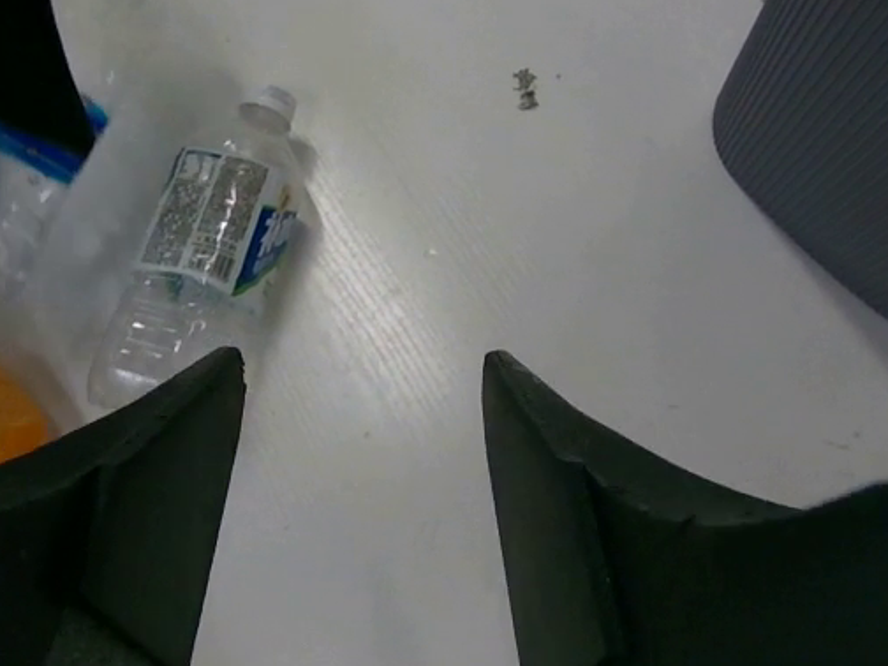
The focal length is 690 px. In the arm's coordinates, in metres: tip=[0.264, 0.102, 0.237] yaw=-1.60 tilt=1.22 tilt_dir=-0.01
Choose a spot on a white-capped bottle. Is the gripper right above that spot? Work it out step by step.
White-capped bottle: at (205, 238)
Where the gripper would land: (402, 460)
Error right in the picture: about -0.095 m
Error up in the picture: about 0.099 m
Picture right, in the arm's axes = (cos(yaw), sin(yaw)) = (cos(-1.60), sin(-1.60)) = (-0.029, -1.000)
Picture up, in the arm's axes = (-sin(yaw), cos(yaw)) = (1.000, -0.029)
Move = error right * picture right + error up * picture up = -0.095 * (-0.029, -1.000) + 0.099 * (1.000, -0.029) = (0.102, 0.092) m
Target = tip + move = (0.264, 0.102) + (0.102, 0.092) = (0.366, 0.194) m
Length of the move = sqrt(0.102^2 + 0.092^2) = 0.137 m
Lined up (within 0.02 m)? 0.137 >= 0.02, so no
